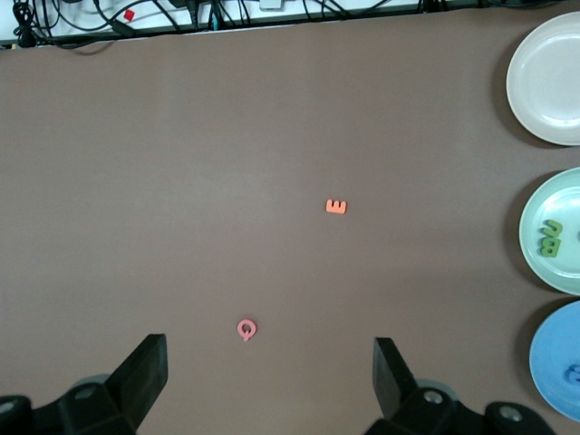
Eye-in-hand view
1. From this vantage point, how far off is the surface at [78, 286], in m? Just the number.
0.675
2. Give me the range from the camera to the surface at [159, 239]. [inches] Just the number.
25.6
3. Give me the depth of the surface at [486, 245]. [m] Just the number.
0.574
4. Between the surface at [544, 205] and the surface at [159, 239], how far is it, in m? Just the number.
0.656
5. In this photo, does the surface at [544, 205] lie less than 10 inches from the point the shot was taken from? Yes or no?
no
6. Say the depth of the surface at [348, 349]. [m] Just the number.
0.611
